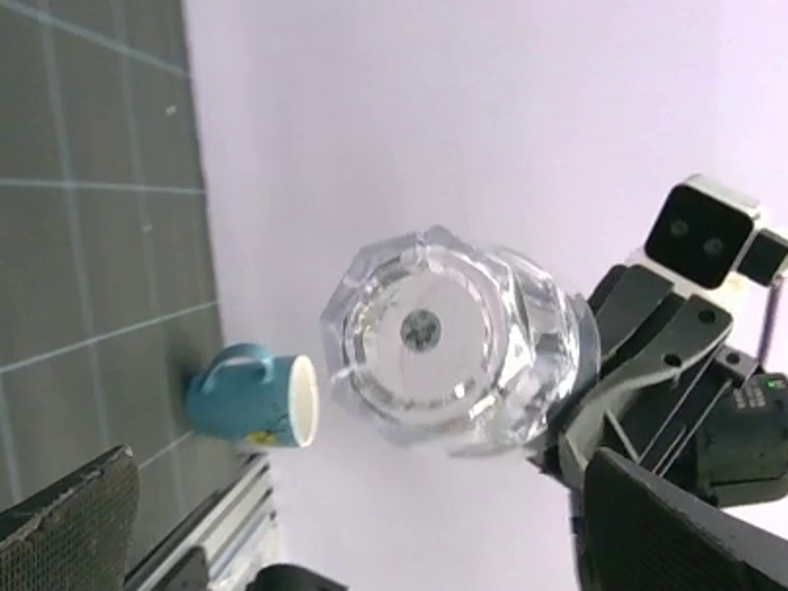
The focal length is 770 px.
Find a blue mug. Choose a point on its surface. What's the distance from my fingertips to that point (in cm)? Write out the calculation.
Where the fingertips would meet: pixel (359, 463), depth ≈ 14.9 cm
Blue mug: pixel (248, 398), depth ≈ 66.5 cm
Forward = object depth − fingertip depth = 66.5 − 14.9 = 51.6 cm
Right of the fingertips ≈ -10.7 cm
Down from the fingertips ≈ 0.8 cm
Straight-line distance = √(forward² + right² + down²) = √(51.6² + (-10.7)² + 0.8²) = 52.7 cm
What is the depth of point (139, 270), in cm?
61.5
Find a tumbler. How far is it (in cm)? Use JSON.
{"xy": [451, 344], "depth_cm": 22.4}
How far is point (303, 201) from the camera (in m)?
0.802
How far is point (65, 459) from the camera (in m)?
0.504
